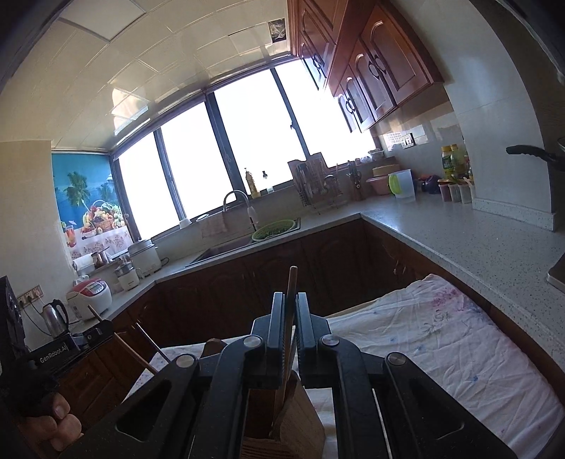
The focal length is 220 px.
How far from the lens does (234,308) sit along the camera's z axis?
4.386 feet

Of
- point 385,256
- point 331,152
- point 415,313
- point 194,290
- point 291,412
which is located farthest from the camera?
point 331,152

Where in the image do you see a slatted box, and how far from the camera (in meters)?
[303,416], 0.143 meters

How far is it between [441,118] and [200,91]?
2.007 metres

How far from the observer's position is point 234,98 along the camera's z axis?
1677mm

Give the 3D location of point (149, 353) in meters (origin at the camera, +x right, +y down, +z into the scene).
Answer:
(-0.858, 0.690, 1.022)

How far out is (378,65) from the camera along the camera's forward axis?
67.2cm

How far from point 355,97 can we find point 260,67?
1.070 m

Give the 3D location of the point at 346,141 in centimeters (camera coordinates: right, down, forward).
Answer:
(51.6, -87.5, 169.0)

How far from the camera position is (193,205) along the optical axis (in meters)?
1.956

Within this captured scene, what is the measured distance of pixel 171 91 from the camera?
1.442 meters

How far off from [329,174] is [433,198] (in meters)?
0.762

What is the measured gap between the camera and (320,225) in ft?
3.840

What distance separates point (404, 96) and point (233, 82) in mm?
1679

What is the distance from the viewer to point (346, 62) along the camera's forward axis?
91.8 centimetres

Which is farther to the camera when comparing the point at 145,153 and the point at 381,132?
the point at 145,153

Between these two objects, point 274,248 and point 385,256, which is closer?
point 385,256

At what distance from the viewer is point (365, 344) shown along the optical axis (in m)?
0.336
